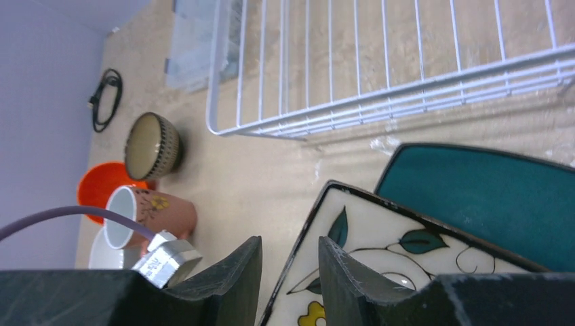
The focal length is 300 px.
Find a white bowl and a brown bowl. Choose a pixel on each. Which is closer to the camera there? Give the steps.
White bowl: at (108, 258), depth ≈ 49.5 cm
Brown bowl: at (152, 149), depth ≈ 44.7 cm
Depths: 44.7 < 49.5
Closer to the camera: brown bowl
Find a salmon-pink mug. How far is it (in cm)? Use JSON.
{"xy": [161, 210], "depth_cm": 39.0}
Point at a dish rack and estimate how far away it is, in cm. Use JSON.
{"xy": [523, 64], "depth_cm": 14.6}
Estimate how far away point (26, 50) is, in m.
0.687
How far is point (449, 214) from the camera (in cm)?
22.3
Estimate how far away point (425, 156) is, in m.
0.246
